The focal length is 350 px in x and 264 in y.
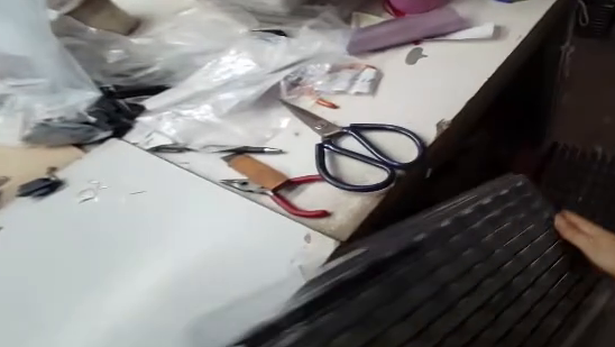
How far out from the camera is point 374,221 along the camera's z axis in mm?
326

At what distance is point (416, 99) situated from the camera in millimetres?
374

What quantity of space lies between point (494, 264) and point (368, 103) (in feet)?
0.86

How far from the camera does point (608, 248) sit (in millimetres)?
277

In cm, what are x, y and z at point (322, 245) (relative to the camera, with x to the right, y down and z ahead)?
(1.3, 7.7, 31.7)

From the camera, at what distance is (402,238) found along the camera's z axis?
0.28 metres

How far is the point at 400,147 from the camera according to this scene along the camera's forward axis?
343 millimetres

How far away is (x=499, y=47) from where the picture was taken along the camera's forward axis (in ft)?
1.20

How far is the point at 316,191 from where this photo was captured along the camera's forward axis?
1.176 feet

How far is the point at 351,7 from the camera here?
485 millimetres

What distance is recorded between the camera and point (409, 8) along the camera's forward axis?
0.47 m

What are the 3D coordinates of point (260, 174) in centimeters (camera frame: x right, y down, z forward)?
(-4.1, 0.1, 39.8)

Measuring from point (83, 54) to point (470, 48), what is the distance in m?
0.47

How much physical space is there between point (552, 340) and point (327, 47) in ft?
1.57

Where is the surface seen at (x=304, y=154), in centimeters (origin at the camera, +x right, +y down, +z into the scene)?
(-0.3, -2.6, 39.2)

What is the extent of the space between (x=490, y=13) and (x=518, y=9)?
39 millimetres
